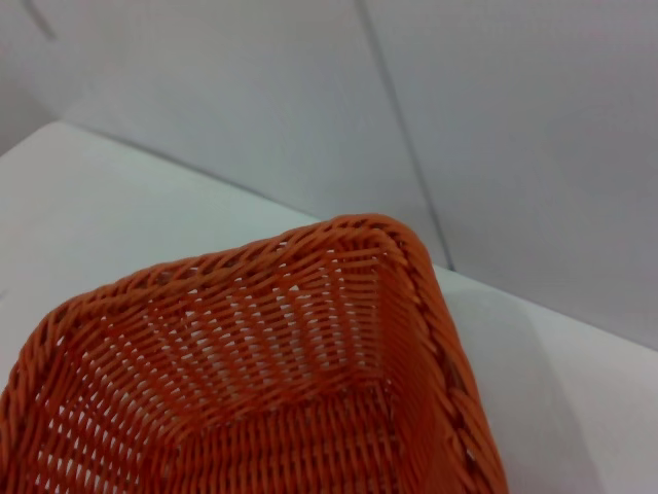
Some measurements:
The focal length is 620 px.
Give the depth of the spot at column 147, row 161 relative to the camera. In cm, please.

59.9 centimetres

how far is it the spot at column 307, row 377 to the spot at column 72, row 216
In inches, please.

13.0 inches

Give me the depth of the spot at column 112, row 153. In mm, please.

635 millimetres

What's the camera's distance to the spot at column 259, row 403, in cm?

35.5 centimetres

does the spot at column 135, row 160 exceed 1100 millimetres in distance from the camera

No

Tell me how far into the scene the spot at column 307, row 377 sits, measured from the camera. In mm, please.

351 millimetres

